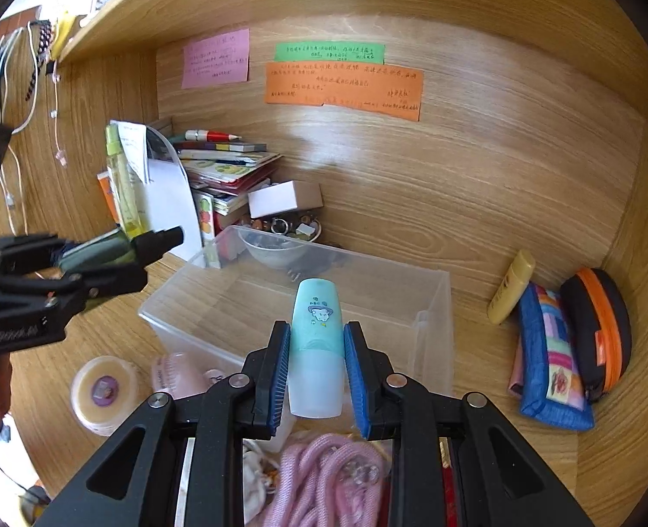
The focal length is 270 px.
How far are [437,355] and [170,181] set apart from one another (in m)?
0.35

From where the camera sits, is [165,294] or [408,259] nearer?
[165,294]

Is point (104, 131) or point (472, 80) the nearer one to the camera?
point (472, 80)

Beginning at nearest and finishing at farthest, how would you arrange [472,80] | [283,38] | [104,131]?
[472,80]
[283,38]
[104,131]

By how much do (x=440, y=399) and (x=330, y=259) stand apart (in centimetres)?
22.0

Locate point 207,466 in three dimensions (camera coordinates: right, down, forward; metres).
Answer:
(-0.026, 0.046, 0.043)

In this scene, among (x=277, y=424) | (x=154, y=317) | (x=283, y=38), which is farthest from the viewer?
(x=283, y=38)

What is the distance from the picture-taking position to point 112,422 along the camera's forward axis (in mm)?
115

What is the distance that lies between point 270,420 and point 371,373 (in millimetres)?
37

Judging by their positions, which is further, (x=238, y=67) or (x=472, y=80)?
(x=238, y=67)

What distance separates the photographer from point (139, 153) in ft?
0.73

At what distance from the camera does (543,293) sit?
0.25 m

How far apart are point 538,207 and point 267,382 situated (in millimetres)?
343

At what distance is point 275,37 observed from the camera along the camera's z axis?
0.25 meters

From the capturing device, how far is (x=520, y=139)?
21.6 cm

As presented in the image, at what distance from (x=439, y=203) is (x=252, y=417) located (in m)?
0.31

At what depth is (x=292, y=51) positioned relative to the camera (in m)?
0.26

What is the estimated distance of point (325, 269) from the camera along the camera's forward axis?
0.30 meters

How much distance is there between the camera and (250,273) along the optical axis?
1.124 feet

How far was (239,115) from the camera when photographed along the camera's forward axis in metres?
0.34

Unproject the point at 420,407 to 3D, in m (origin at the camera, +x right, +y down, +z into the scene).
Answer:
(0.028, 0.041, 0.065)

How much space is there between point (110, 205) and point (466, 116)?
1.791 ft

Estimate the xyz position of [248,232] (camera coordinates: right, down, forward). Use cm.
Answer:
(-8.8, -3.6, 30.0)
